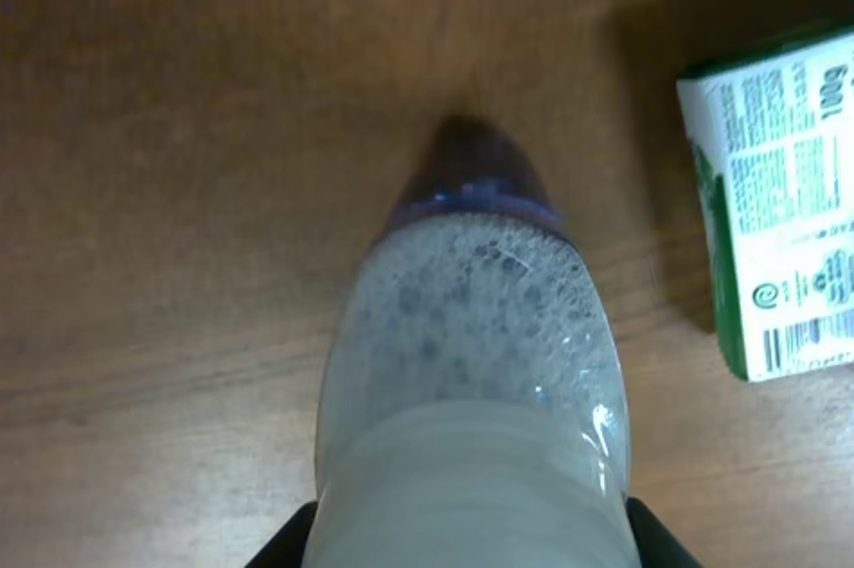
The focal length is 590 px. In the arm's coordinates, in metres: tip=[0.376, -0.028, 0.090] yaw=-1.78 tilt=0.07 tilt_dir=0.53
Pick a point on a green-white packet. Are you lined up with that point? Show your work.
Green-white packet: pixel (817, 117)
Where the gripper would land: (490, 308)
Gap right in the picture ≈ 0.075 m
Gap up in the picture ≈ 0.061 m
Picture right, in the arm's axes = (cos(yaw), sin(yaw)) = (cos(-1.78), sin(-1.78)) = (-0.208, -0.978)
Picture up, in the arm's axes = (-sin(yaw), cos(yaw)) = (0.978, -0.208)
Move = gap right * picture right + gap up * picture up = 0.075 * (-0.208, -0.978) + 0.061 * (0.978, -0.208) = (0.044, -0.086) m
Target = tip + move = (0.376, -0.028) + (0.044, -0.086) = (0.420, -0.114) m
Length of the move = sqrt(0.044^2 + (-0.086)^2) = 0.097 m
Lined up (within 0.02 m)? 0.097 >= 0.02, so no
